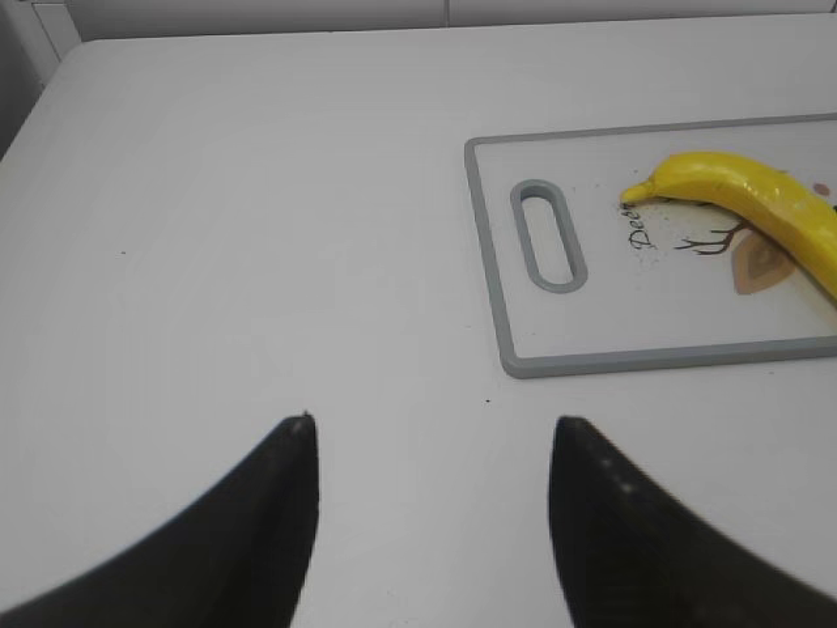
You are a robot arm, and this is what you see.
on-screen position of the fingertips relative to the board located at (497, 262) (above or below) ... below
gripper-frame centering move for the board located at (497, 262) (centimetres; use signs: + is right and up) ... (+4.8, -6.1)
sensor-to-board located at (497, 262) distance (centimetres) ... 44.4
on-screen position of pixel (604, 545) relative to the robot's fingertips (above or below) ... below
